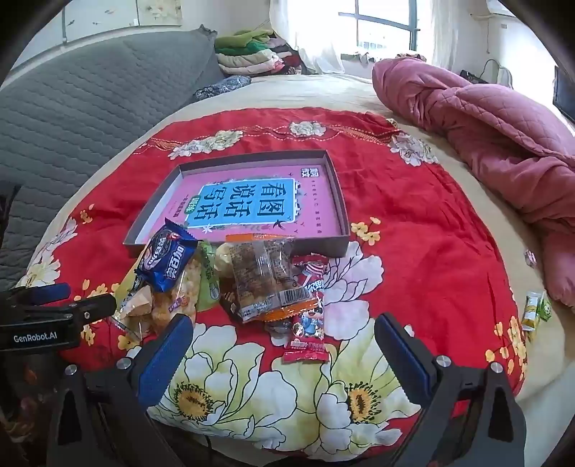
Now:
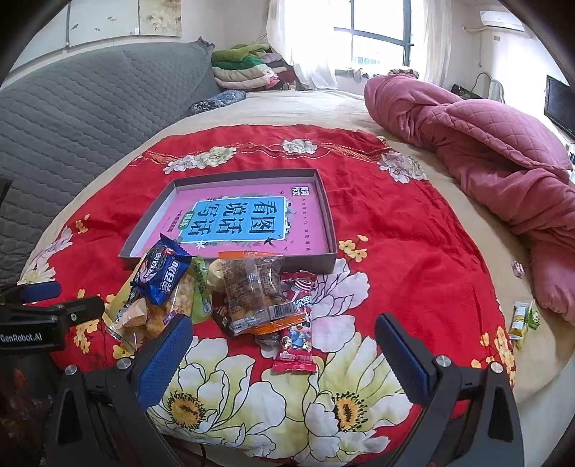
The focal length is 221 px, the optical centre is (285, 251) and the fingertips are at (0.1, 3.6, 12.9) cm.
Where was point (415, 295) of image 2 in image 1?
[430, 281]
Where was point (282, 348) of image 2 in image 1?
[293, 336]
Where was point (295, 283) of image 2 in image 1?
[306, 267]
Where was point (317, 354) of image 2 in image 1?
[330, 341]
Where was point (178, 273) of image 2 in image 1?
[184, 258]
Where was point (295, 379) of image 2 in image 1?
[307, 368]
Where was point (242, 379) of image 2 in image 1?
[251, 369]
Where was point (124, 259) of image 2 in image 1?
[129, 246]
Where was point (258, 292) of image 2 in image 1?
[268, 277]
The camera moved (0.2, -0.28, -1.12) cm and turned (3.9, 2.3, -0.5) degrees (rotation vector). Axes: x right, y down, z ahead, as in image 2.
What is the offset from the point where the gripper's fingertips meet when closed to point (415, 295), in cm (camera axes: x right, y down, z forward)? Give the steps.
In image 1: (430, 281)
Lens distortion: too large to triangulate
Estimated depth ≈ 23.1 cm
Right of the camera ≈ 15.8 cm
Down from the camera ≈ 5.4 cm
From the fingertips = (right, down, depth) - fingertips = (15.8, 5.4, 23.1) - (0.1, 3.6, 12.9) = (15.7, 1.8, 10.2) cm
Would the fingertips close on that exact spot? no
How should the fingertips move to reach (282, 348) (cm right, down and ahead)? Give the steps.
In image 1: (293, 336)
Lens distortion: small
With the camera's turn undone = (293, 336) rotated by (-3.9, -2.3, 0.5) degrees = (283, 354)
Disparity in y = 354 - 348 = 6 px, too small to triangulate
Estimated depth ≈ 18.5 cm
Right of the camera ≈ -0.3 cm
Down from the camera ≈ 8.7 cm
From the fingertips = (right, down, depth) - fingertips = (-0.3, 8.7, 18.5) - (0.1, 3.6, 12.9) = (-0.4, 5.1, 5.6) cm
Would the fingertips close on that exact spot? no
